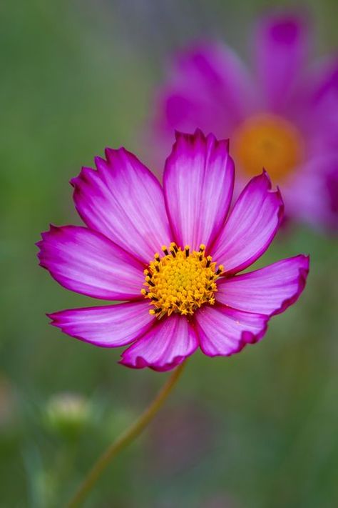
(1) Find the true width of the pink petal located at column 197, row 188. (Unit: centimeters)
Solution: Best guess: 1.7 centimeters.
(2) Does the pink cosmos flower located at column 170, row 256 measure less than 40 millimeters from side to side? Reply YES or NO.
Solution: NO.
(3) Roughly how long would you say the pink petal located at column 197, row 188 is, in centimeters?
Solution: 2.8 centimeters, roughly.
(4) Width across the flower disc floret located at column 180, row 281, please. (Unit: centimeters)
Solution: Just about 1.8 centimeters.
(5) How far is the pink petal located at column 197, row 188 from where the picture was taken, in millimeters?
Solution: Estimated at 285 millimeters.
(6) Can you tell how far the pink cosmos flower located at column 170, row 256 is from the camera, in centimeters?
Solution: About 29.1 centimeters from the camera.
